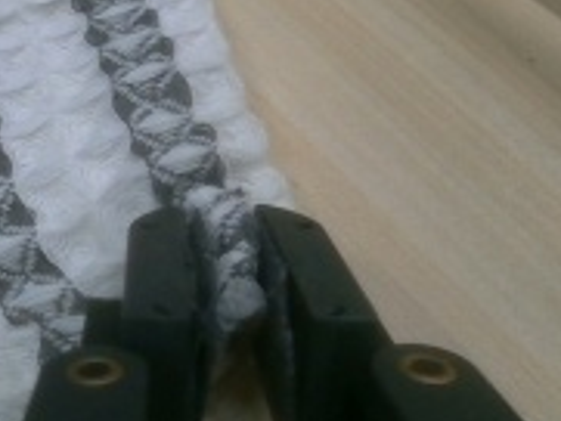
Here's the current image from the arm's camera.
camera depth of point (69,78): 12.0 cm
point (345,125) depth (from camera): 12.9 cm
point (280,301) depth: 8.0 cm
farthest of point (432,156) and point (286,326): Point (432,156)
